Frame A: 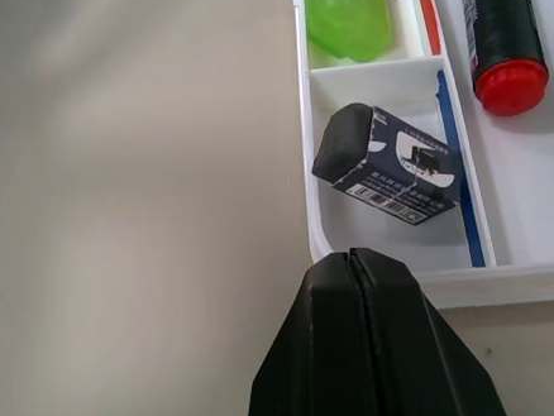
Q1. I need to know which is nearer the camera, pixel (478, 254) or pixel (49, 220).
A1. pixel (478, 254)

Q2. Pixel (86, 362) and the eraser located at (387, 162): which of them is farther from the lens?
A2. pixel (86, 362)

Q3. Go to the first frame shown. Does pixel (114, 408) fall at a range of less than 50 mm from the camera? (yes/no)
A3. no

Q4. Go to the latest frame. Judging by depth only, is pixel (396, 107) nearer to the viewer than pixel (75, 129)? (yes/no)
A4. yes

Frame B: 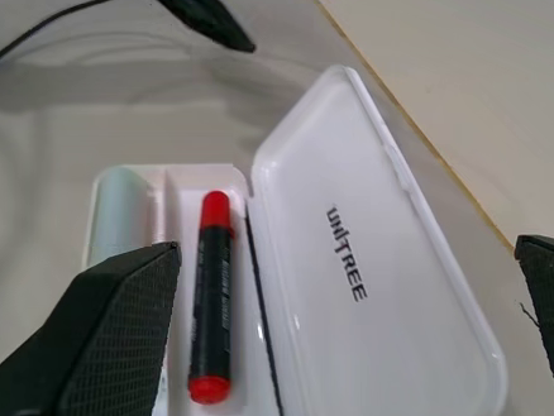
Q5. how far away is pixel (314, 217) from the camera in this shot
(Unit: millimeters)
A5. around 237 mm

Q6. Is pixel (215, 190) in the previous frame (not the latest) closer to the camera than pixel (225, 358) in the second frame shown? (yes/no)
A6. yes

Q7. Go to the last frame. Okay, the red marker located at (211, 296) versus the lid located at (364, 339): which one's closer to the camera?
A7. the lid

